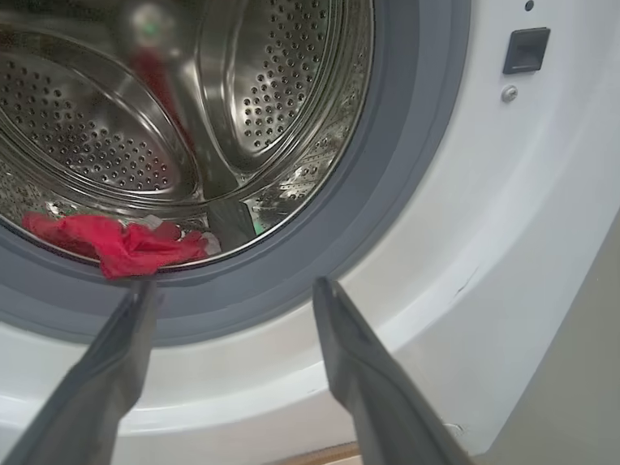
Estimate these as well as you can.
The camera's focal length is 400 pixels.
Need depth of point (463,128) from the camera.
24.3 cm.

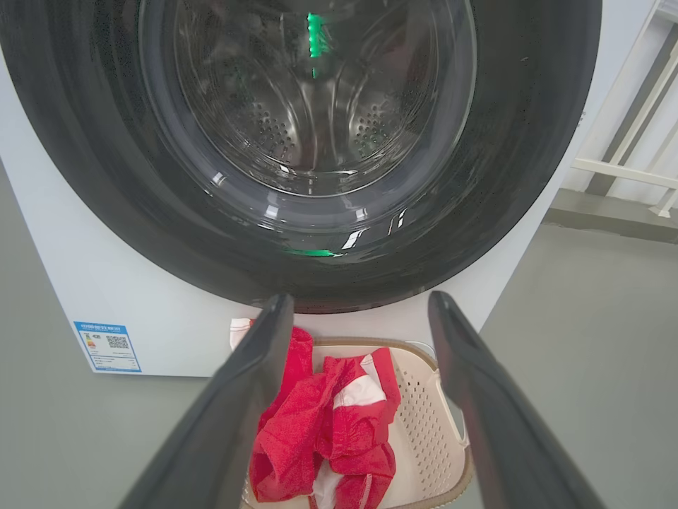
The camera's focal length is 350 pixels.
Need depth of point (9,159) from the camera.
32.9 cm.

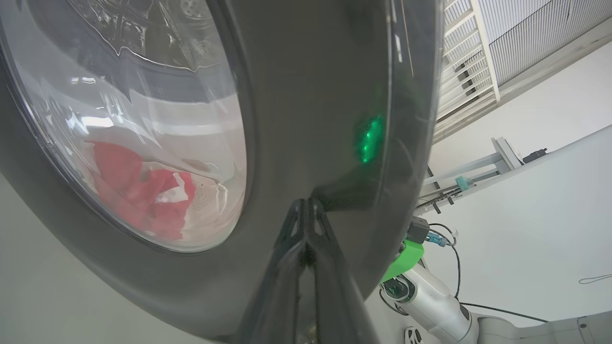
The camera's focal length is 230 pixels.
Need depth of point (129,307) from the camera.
50.7 cm.

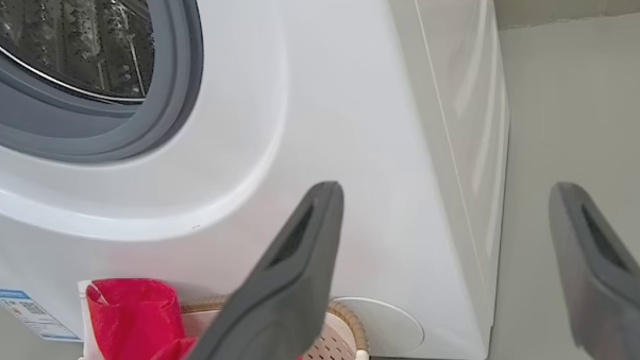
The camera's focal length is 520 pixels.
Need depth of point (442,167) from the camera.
37.8 cm.

